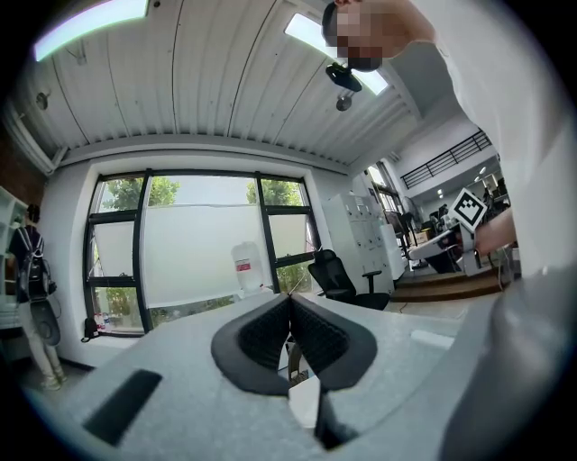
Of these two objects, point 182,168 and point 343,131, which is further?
point 343,131

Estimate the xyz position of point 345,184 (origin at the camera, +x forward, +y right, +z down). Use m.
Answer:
(2.979, 1.326, -1.007)

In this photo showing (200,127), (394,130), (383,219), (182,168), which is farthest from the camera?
(383,219)

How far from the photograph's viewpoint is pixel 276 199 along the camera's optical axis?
92.48 inches

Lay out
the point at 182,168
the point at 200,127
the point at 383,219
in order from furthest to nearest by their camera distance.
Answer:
the point at 383,219 → the point at 182,168 → the point at 200,127

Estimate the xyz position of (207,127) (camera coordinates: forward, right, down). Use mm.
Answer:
(1458, -1121, -1376)

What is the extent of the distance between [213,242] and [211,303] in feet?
2.61

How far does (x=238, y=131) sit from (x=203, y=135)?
512 mm

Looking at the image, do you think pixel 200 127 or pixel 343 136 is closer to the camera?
pixel 200 127

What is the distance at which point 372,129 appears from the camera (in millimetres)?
1997

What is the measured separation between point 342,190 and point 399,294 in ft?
7.55

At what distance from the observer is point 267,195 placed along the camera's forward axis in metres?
2.28

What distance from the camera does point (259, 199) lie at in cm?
208.7

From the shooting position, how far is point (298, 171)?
8.195 ft

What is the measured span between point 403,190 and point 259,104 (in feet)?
27.36

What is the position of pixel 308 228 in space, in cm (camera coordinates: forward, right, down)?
(252.9, 36.8, 2.5)

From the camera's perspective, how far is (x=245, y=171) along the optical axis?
2.17 metres

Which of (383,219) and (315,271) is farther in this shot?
(383,219)

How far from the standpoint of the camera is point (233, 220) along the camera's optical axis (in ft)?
6.20

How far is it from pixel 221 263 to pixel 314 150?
100.21 inches

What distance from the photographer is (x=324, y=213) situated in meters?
2.28

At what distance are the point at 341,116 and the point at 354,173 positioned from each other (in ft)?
5.21

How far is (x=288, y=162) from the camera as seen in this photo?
228.3 centimetres
